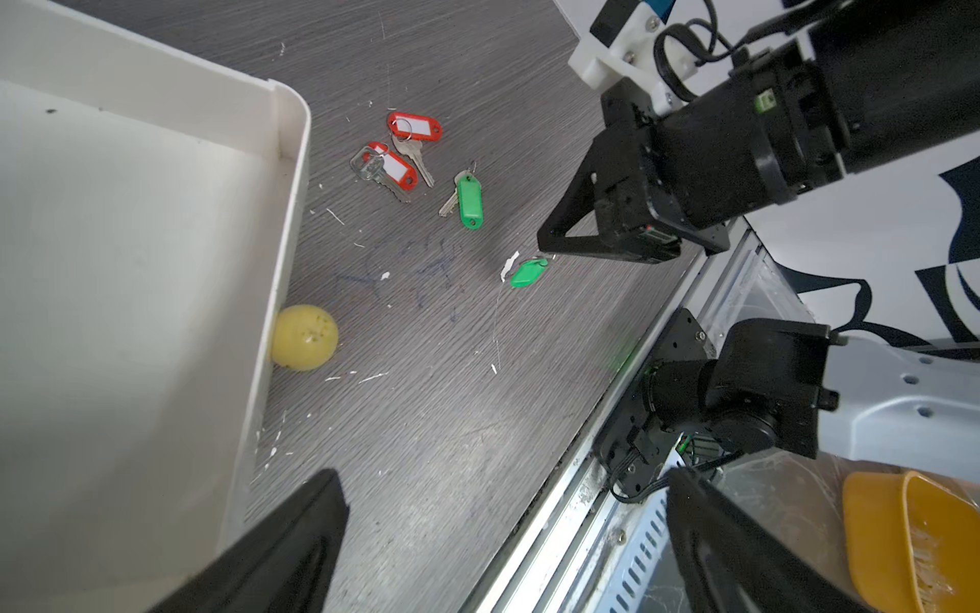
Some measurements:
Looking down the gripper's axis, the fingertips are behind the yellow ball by 6.2 centimeters.
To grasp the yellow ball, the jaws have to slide left.
